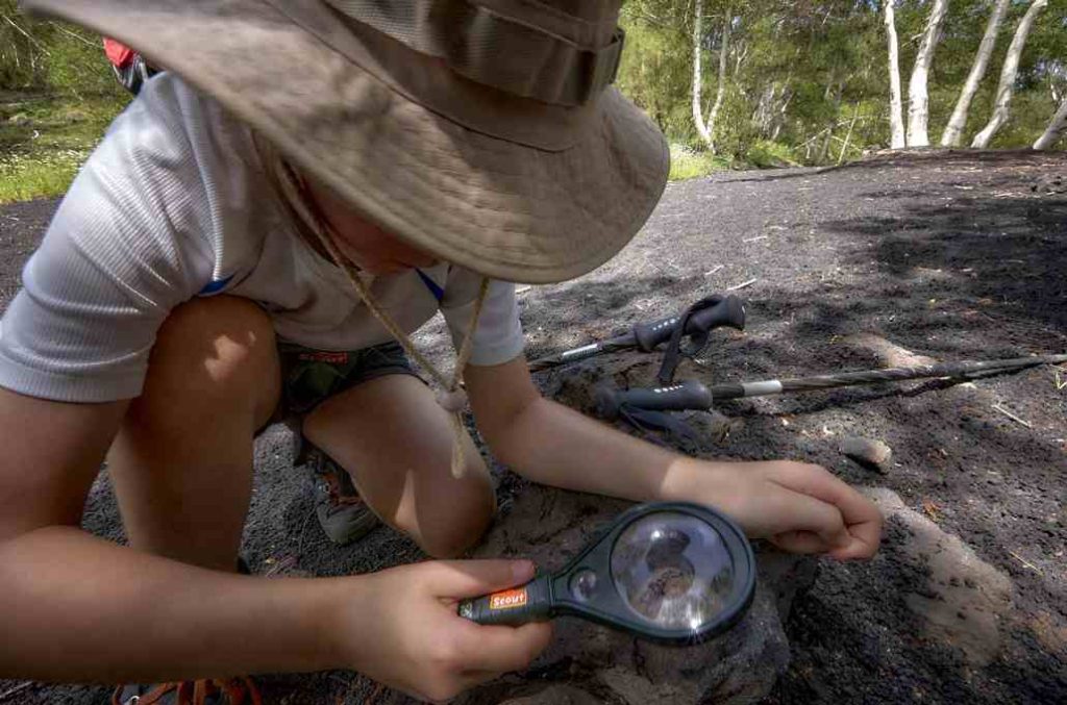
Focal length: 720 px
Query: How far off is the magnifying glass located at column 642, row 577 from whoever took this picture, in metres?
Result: Its depth is about 0.433 metres.
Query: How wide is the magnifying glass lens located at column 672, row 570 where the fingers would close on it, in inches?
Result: It's about 3.0 inches across.
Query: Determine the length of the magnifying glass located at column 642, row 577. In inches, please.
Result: 6.9 inches end to end.
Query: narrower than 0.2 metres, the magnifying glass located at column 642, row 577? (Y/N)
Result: Y
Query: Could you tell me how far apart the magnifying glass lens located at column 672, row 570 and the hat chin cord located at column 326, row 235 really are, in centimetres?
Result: About 28.9 centimetres, straight-line.
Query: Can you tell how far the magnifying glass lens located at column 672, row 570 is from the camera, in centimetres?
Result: Roughly 43.5 centimetres.
